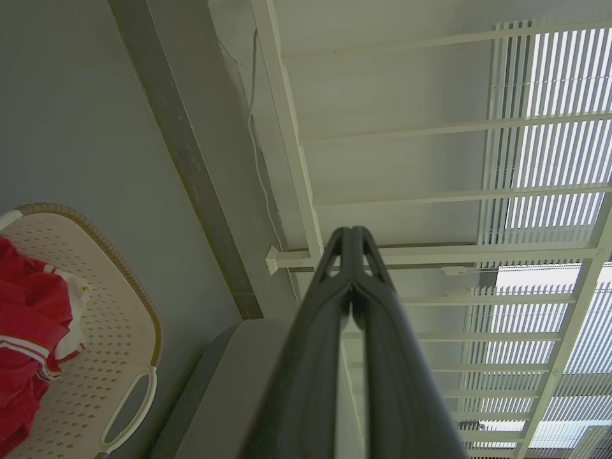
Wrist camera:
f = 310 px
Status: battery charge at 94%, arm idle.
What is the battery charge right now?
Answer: The battery charge is at 94%.
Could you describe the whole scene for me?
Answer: The view is tilted, with a dark gripper in the middle and a pale beamed roof overhead that has slatted openings letting in daylight. At the left is a beige perforated basket holding red and white fabric, in front of a plain grey wall. A rounded grey object sits near the bottom beside the basket.
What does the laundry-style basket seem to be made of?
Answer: Light-coloured plastic
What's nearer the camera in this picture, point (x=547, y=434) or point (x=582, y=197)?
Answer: Pretty sure it's point (x=582, y=197).
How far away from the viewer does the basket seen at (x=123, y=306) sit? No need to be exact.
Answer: The basket seen at (x=123, y=306) sits about 18 inches away.
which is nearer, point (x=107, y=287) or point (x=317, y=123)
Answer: That would be point (x=107, y=287).
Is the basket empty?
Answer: No, there is fabric inside it.
